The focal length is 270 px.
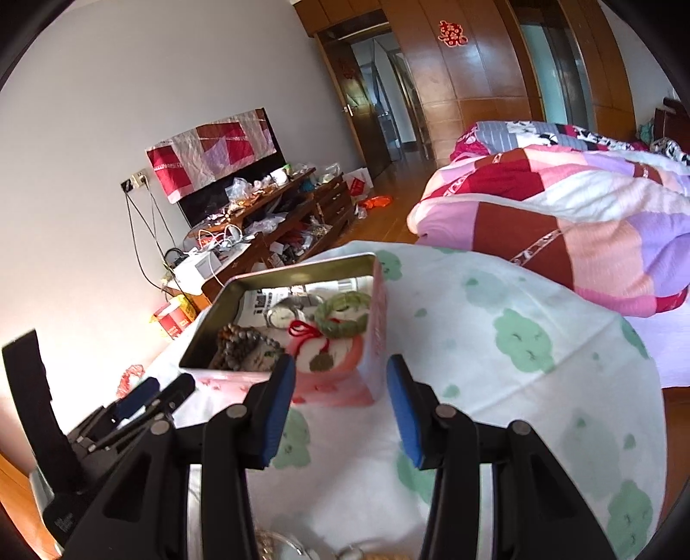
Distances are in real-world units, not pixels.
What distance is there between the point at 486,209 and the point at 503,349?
1.111ft

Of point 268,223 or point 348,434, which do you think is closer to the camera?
point 348,434

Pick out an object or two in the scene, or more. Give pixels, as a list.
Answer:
- green bangle [343,318]

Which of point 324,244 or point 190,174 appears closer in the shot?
point 190,174

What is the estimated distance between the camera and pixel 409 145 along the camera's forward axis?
3687 millimetres

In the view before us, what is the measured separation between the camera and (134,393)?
17.0 cm

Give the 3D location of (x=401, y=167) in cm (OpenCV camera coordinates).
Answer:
(88.3, -172.4, 323.1)

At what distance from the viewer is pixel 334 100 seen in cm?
242.5

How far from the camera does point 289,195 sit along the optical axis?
1.68 metres

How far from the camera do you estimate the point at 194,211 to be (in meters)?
1.29

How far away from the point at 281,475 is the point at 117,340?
4.806 feet

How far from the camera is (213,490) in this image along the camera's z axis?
4.4 cm

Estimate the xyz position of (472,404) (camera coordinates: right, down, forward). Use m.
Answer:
(0.096, 0.078, 0.157)

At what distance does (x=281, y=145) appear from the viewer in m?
1.91

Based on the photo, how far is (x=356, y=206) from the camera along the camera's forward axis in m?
2.15

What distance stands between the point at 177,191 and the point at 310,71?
2.15 m

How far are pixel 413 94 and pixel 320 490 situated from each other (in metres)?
4.03

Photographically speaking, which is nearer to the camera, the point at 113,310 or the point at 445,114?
the point at 113,310
